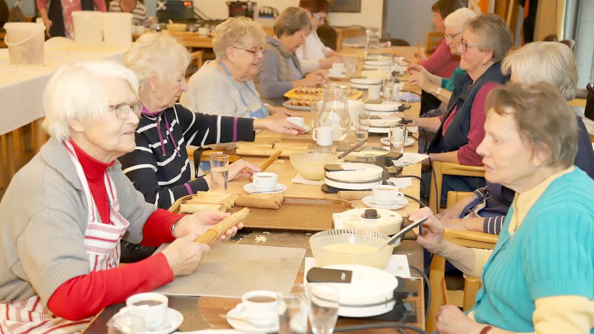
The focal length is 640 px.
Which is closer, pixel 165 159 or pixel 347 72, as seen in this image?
pixel 165 159

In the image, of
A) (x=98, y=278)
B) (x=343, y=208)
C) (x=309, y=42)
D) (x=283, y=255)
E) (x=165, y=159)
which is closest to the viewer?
(x=98, y=278)

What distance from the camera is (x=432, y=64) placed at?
5535mm

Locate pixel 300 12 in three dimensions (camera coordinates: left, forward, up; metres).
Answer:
(-0.02, 4.78, 1.16)

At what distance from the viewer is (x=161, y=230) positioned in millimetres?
1926

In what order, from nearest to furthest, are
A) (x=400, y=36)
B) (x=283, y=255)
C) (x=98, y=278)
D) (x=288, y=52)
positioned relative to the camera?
(x=98, y=278) < (x=283, y=255) < (x=288, y=52) < (x=400, y=36)

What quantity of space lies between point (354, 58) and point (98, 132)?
3.72 meters

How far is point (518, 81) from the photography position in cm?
234

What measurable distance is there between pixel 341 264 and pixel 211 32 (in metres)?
7.20

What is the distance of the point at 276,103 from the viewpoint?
4531mm

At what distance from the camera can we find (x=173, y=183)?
2523 mm

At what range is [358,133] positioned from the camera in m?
3.00

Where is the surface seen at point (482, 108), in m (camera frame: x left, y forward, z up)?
(-0.86, 2.95, 0.27)

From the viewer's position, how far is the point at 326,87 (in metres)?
3.05

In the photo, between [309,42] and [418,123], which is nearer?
[418,123]

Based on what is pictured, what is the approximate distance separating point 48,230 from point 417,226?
2.96 feet

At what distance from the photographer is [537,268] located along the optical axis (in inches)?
50.1

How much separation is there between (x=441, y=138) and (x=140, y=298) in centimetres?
243

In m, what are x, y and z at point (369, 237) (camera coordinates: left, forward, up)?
(-0.18, 1.60, -0.18)

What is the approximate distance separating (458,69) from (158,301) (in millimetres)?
3864

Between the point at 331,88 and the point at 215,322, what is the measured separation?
73.3 inches

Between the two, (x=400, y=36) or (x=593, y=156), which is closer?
(x=593, y=156)

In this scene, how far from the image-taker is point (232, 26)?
11.1ft
